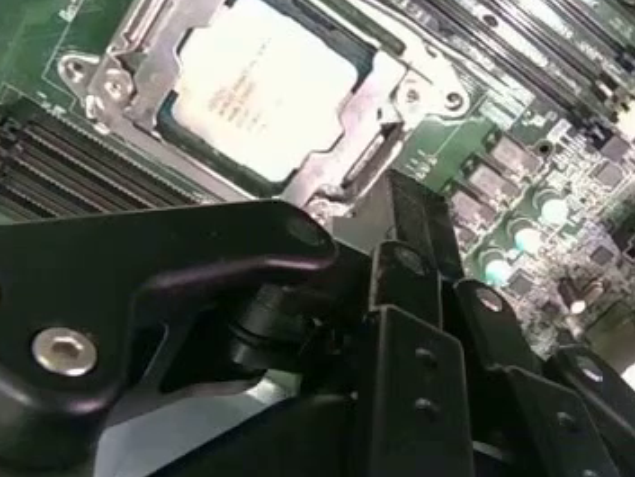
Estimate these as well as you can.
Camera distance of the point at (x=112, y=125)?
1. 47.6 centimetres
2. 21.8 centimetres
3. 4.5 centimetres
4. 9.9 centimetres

2

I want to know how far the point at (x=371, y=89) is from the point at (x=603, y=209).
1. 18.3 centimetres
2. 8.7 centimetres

2

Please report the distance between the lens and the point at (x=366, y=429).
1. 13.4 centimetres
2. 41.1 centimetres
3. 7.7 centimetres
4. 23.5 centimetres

3

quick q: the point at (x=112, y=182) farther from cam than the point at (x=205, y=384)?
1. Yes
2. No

1

